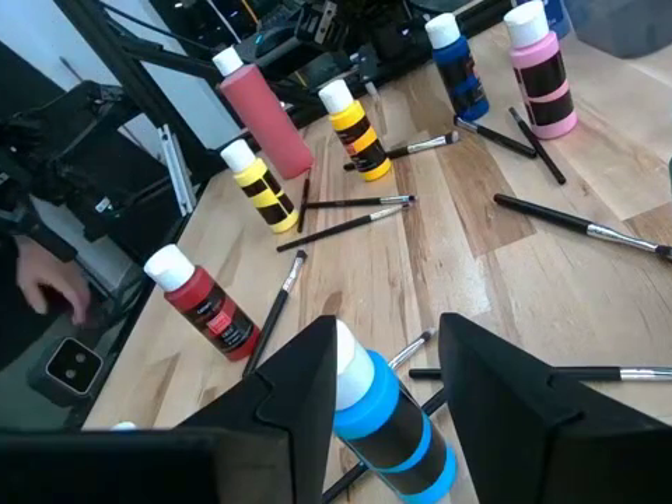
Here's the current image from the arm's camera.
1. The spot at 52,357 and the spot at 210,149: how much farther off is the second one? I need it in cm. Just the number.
40.8
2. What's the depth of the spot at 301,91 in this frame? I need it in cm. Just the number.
69.7
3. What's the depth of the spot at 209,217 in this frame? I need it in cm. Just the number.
63.5
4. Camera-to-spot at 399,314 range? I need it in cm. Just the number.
30.2
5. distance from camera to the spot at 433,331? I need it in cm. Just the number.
27.4
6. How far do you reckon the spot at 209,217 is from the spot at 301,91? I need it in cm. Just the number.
24.2
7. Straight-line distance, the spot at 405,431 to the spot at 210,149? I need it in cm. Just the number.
73.5
